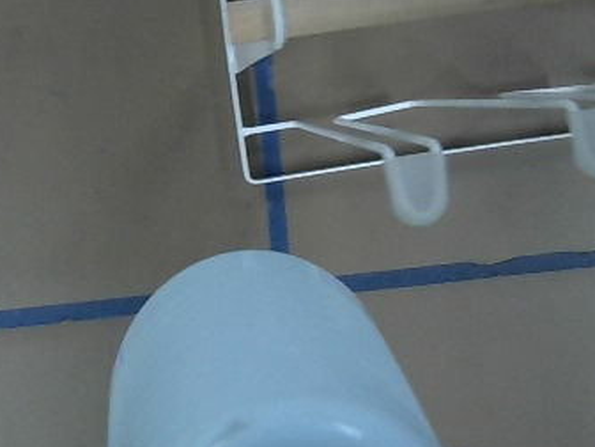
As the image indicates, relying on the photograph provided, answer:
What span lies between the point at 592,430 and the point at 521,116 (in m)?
0.18

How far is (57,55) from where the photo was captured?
1.360 feet

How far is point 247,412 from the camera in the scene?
0.14 meters

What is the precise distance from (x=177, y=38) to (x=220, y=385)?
306mm

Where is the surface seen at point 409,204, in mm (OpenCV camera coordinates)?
(38, -7, 289)

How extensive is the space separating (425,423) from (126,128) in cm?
30.1

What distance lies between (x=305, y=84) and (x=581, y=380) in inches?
8.81

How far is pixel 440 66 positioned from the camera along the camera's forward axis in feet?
1.45

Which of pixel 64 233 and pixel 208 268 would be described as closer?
pixel 208 268

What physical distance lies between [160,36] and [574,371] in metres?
0.29

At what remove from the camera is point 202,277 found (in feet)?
0.63

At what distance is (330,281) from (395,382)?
39 mm

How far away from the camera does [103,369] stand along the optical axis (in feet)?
1.43

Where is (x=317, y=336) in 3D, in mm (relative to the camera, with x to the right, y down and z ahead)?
(4, 22, 166)

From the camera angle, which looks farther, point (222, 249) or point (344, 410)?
point (222, 249)

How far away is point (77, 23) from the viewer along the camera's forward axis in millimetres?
414

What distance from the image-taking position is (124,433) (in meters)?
0.16

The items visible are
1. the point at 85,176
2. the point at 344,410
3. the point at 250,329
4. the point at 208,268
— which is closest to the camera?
the point at 344,410

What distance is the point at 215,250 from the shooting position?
1.436 ft

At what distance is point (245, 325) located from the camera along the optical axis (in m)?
0.17

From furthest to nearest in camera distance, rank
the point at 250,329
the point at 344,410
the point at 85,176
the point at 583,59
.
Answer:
the point at 583,59 > the point at 85,176 > the point at 250,329 > the point at 344,410

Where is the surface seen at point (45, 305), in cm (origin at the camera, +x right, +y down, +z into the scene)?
(-13.4, 4.4, 42.9)

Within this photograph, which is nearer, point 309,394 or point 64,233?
point 309,394
